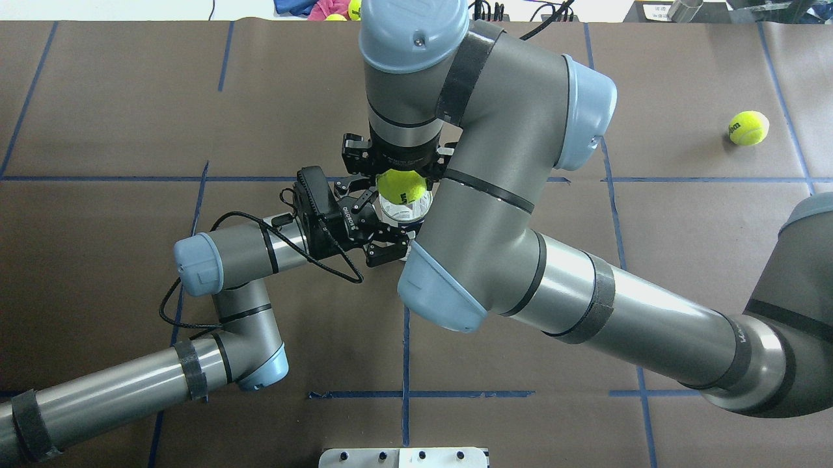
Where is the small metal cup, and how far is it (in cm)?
(679, 10), 107.7 cm
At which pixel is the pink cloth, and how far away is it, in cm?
(330, 7), 115.9 cm
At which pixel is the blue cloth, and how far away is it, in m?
(300, 8), 1.173 m
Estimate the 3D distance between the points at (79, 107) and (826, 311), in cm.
124.9
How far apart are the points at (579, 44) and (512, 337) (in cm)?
67.7
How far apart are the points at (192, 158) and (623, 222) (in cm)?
85.2
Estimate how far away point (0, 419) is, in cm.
49.2
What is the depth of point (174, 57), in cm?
99.5
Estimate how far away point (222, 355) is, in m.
0.616
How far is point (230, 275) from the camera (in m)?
0.560
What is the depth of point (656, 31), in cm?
103.4
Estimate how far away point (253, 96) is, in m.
0.964
